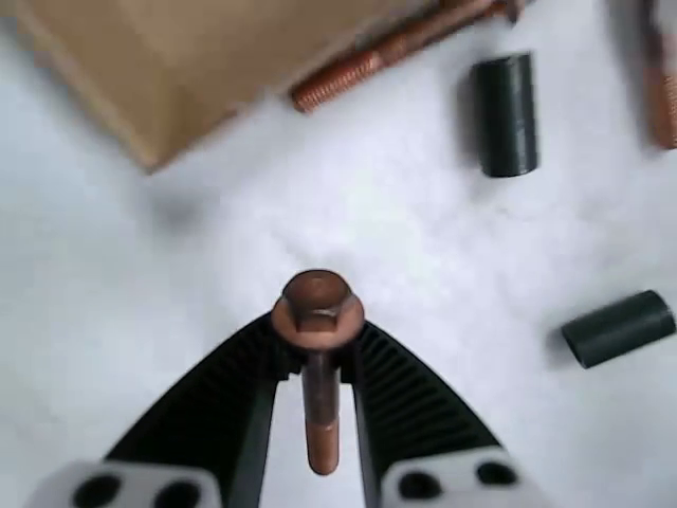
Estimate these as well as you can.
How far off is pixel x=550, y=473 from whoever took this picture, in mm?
211 millimetres
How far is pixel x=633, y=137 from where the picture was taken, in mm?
159 millimetres
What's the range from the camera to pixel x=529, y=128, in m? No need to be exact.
0.15 metres
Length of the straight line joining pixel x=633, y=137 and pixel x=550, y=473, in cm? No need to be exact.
15 centimetres
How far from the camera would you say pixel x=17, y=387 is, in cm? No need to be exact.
21 centimetres
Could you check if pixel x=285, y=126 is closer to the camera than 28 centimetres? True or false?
true
